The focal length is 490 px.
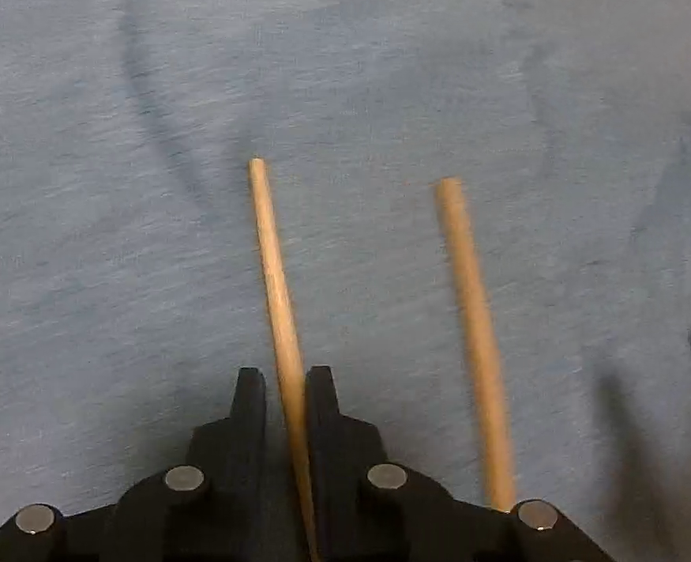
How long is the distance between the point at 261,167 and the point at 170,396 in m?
0.072

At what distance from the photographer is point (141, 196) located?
0.133 m

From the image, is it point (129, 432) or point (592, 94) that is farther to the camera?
point (592, 94)

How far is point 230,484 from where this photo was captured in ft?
0.259

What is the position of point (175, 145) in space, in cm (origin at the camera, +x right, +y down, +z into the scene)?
(-5.1, -4.2, 13.8)

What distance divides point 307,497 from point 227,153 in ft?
0.340

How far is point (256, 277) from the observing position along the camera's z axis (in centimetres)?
13.6

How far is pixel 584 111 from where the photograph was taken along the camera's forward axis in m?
0.180

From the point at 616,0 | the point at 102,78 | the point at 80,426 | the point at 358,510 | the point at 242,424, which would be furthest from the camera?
the point at 616,0

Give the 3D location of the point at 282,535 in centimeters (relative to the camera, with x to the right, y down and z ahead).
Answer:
(-1.6, 7.2, 12.3)

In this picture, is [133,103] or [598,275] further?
[598,275]

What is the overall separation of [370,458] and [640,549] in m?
0.155

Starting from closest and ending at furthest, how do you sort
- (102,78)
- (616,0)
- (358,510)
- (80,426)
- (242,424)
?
(358,510), (242,424), (80,426), (102,78), (616,0)

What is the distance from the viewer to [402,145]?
0.155m

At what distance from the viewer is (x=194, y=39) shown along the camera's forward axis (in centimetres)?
14.6

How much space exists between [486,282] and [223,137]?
0.313 feet

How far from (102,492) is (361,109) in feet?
0.471

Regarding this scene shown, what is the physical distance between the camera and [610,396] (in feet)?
0.514

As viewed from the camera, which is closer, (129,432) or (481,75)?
(129,432)

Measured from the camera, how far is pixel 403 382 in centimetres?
14.0

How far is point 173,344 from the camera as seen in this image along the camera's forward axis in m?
0.127

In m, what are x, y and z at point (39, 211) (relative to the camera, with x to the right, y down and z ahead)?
(-0.091, -0.020, 0.124)

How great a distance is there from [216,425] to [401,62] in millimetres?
137
